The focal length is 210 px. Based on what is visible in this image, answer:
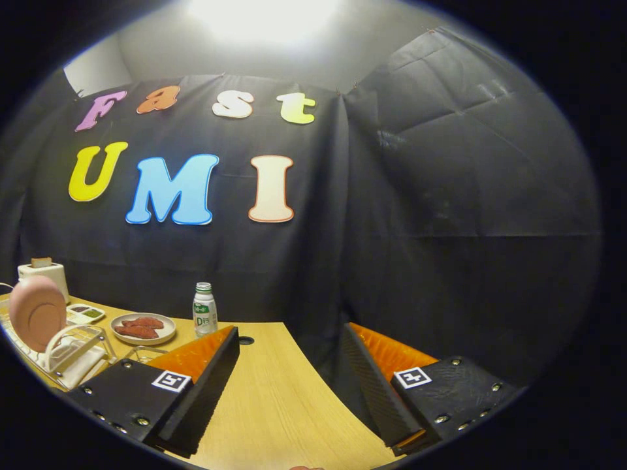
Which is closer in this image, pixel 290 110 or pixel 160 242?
pixel 160 242

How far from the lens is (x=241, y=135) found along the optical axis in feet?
2.448

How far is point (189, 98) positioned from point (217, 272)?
0.912m

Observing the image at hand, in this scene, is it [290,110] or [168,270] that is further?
[290,110]

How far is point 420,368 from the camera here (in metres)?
0.068

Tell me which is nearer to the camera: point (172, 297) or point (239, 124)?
point (172, 297)

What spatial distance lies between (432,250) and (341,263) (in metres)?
0.384

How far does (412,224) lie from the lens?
59.1 cm

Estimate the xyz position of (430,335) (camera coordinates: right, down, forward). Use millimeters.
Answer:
(331, 309, 463)

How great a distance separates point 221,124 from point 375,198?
702mm

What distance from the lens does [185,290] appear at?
2.026 ft

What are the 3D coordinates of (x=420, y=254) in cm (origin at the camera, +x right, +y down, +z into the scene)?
(30.6, 5.9, 55.6)

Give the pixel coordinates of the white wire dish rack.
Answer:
[64, 356]

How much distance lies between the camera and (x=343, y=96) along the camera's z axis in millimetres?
905

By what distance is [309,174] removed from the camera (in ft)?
2.703

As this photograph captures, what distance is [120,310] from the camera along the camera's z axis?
480mm

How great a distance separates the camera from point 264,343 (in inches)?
19.15

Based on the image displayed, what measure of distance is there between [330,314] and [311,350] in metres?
0.194
